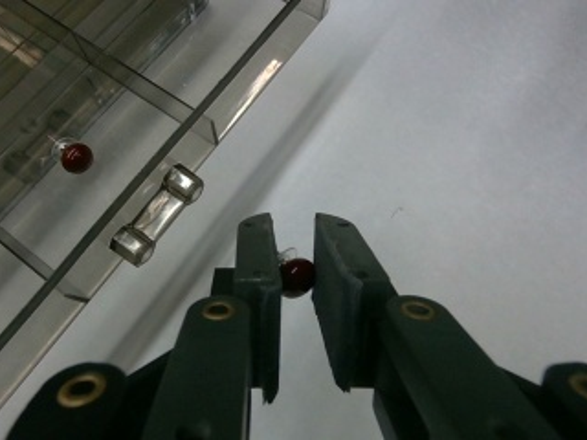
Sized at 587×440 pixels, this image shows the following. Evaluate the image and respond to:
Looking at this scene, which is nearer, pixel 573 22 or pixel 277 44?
pixel 277 44

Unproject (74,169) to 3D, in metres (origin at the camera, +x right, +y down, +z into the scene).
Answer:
(-0.078, -0.018, 0.136)

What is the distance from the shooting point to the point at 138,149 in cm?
18.4

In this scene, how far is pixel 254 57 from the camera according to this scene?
13.1 cm

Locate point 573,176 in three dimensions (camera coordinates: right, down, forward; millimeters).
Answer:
(120, -19, 180)

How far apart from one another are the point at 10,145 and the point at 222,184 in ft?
0.29

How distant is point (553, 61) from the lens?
0.662 feet

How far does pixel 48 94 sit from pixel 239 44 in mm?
96

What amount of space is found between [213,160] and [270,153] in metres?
0.03

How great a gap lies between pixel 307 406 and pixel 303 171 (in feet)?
0.32

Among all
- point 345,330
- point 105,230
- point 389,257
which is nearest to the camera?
point 345,330

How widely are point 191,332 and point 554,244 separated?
0.533ft

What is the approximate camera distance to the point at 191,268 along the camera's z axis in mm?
164

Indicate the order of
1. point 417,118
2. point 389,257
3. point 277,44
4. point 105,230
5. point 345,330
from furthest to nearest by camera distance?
point 417,118, point 389,257, point 277,44, point 105,230, point 345,330

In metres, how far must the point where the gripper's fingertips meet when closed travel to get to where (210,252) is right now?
0.06

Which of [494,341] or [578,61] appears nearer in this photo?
[494,341]

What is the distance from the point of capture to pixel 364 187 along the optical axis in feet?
0.58

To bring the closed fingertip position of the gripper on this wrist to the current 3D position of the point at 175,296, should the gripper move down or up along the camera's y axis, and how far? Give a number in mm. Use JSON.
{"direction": "down", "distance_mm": 24}

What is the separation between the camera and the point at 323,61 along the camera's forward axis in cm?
20.2

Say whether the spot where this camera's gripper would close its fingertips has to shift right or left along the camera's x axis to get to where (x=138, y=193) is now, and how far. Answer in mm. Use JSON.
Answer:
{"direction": "left", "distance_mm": 46}

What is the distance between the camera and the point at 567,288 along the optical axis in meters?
0.16

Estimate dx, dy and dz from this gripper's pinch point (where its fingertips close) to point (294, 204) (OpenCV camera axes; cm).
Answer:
(0.0, -1.4, 6.1)

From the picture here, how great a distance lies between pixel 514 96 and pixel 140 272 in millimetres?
189

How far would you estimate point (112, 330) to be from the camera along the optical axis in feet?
0.51

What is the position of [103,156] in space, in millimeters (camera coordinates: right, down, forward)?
(-90, -30, 182)

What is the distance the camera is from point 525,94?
0.20 m
